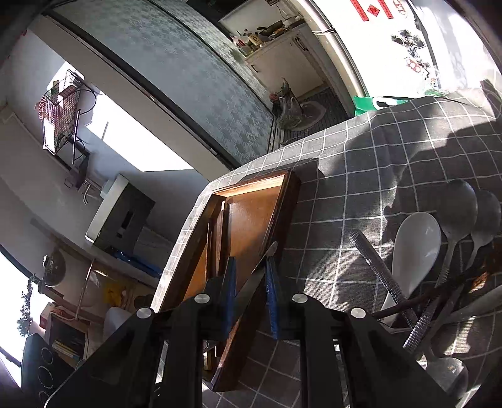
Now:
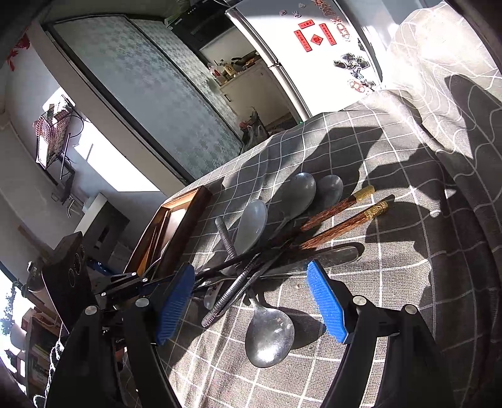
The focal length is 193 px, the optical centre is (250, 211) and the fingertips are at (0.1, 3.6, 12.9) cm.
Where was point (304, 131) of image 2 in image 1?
[422, 115]
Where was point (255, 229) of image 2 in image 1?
[424, 254]
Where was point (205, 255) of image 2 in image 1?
[328, 285]
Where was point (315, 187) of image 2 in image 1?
[474, 203]
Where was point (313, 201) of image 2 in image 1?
[476, 220]
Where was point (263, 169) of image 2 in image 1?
[383, 156]
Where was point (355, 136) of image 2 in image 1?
[480, 138]
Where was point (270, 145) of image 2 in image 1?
[382, 125]
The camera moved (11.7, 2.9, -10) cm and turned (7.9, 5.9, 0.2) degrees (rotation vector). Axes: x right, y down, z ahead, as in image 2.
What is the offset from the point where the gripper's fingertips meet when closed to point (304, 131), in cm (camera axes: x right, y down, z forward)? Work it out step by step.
Same point in image 1: (422, 115)
Lens distortion: too large to triangulate
Depth by eye ≈ 28.9 cm
Right of the camera ≈ 8.8 cm
Down from the camera ≈ -13.2 cm
From the fingertips = (right, down, depth) - fingertips = (8.8, -13.2, 28.9) - (0.1, 3.6, 12.9) = (8.7, -16.8, 16.0) cm
Between the fingers? no
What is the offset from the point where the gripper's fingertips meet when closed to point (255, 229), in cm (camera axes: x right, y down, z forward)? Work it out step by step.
Same point in image 1: (424, 254)
Lens distortion: too large to triangulate
Depth by eye ≈ 20.5 cm
Right of the camera = (x - centre x) · depth / focal length = (255 - 250) · 20.5 / 193 = 0.5 cm
Down from the camera = (y - centre y) · depth / focal length = (229 - 211) · 20.5 / 193 = 1.9 cm
From the fingertips = (right, down, depth) - fingertips = (0.5, 1.9, 20.5) - (0.1, 3.6, 12.9) = (0.4, -1.7, 7.6) cm
Between the fingers? no
